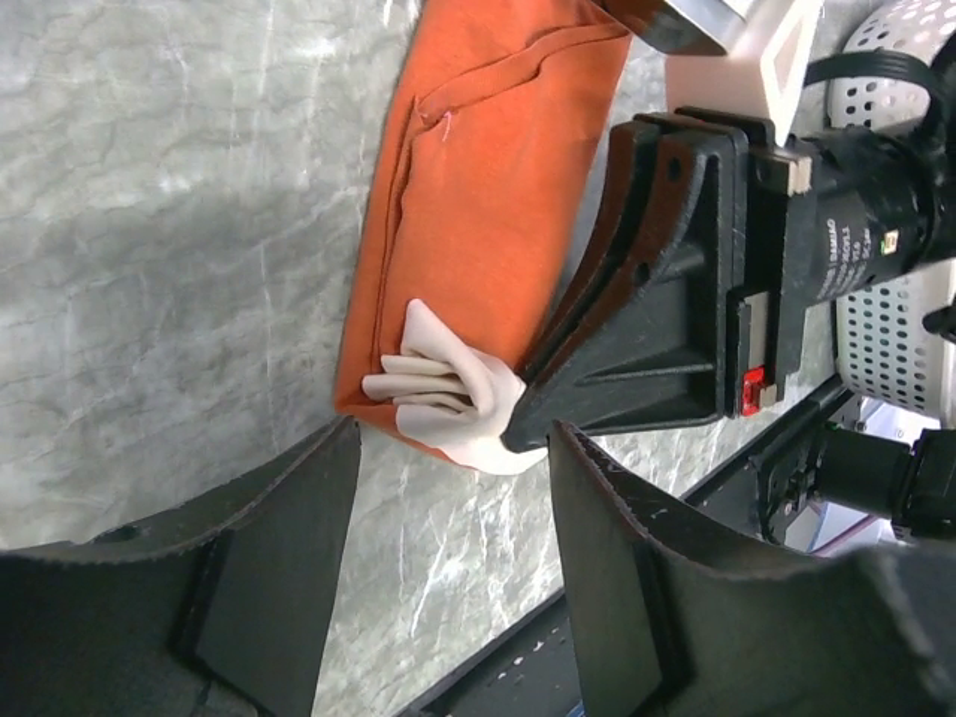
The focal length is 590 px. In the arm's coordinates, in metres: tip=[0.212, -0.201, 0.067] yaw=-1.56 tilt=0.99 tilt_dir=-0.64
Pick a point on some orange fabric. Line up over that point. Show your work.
Orange fabric: at (510, 81)
Spot straight below the gripper: (340, 395)
Error right in the picture ~ 0.060 m
Error up in the picture ~ 0.107 m
Picture right, in the arm's axes = (cos(yaw), sin(yaw)) = (cos(-1.56), sin(-1.56)) = (0.011, -1.000)
Picture up, in the arm's axes = (-sin(yaw), cos(yaw)) = (1.000, 0.011)
Move = error right * picture right + error up * picture up = 0.060 * (0.011, -1.000) + 0.107 * (1.000, 0.011) = (0.108, -0.059) m
New position = tip + move = (0.212, -0.201) + (0.108, -0.059) = (0.320, -0.260) m
Length of the move = sqrt(0.108**2 + (-0.059)**2) = 0.123 m
Lined up already (within 0.02 m)? 0.123 >= 0.02, so no
